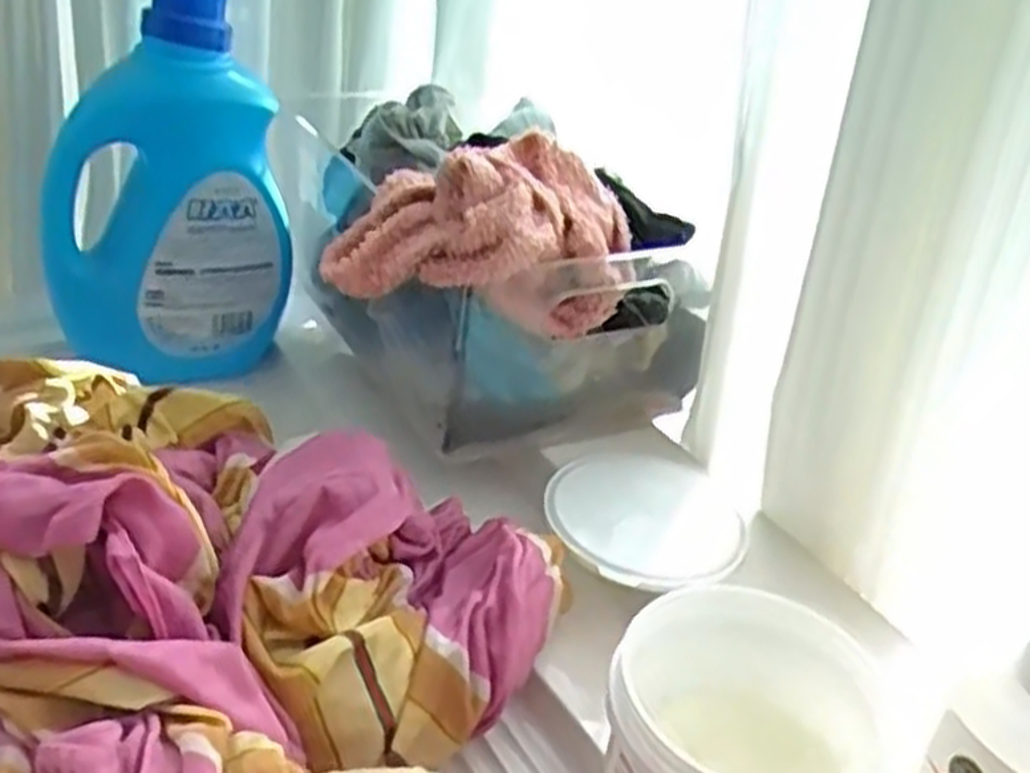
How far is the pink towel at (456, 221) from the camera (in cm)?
63.1
